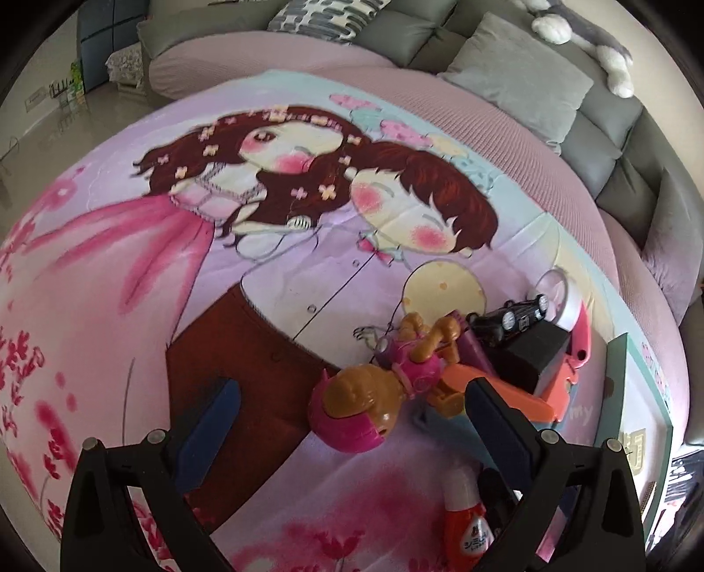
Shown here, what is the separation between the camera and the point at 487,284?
182mm

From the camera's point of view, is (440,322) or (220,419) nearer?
(220,419)

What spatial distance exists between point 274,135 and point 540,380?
265mm

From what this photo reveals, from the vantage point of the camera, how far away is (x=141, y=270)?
12.2 centimetres

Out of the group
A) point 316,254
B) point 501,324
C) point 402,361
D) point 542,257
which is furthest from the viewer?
point 542,257

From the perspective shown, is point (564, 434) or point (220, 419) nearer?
point (220, 419)

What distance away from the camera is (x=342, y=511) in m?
0.10

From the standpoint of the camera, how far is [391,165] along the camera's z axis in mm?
212

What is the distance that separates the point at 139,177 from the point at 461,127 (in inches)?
17.58

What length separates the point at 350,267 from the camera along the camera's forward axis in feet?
0.53

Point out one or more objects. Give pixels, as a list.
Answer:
- plush toy [585,39]

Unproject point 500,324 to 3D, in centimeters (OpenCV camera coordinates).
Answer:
(8.4, 1.2, 13.5)

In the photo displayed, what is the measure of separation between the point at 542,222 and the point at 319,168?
26.4 cm

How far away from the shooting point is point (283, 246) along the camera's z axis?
0.16m

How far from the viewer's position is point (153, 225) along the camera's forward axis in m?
0.14

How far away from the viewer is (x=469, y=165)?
259 mm

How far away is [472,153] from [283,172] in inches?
10.11

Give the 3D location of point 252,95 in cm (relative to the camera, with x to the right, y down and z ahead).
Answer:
(-11.5, -24.2, 23.1)
